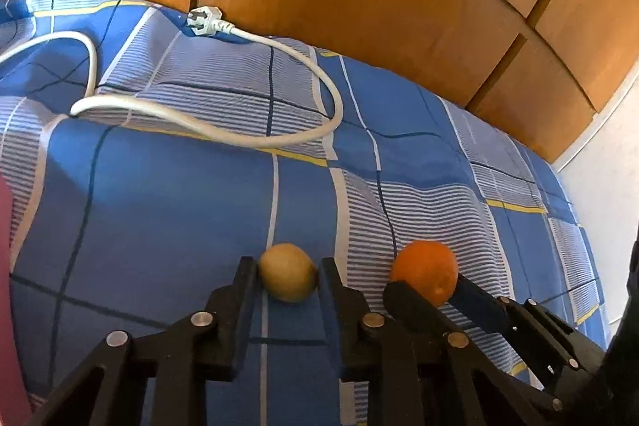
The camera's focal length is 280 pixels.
After swapping the positions of the round orange tangerine seen at (426, 265) and the small yellowish round fruit seen at (286, 268) in an editor, which side of the round orange tangerine seen at (426, 265) is the small yellowish round fruit seen at (286, 268) on, left or right?
Answer: right
Suppose the arm on whichever side of the frame is closer handles the round orange tangerine seen at (426, 265). Is that the right-side arm?
Answer: yes
